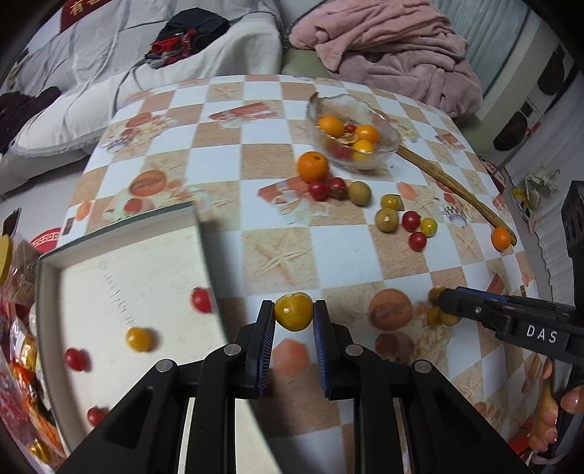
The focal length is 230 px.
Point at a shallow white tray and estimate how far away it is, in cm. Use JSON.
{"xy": [120, 276], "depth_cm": 16.7}
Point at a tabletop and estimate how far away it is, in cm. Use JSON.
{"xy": [277, 204], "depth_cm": 22.8}
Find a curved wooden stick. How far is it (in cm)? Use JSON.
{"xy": [456, 190], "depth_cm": 28.4}
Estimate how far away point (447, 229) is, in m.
0.254
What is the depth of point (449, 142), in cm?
36.3
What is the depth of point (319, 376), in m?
0.165
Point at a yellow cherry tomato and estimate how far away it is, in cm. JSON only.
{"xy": [294, 312], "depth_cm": 10.6}
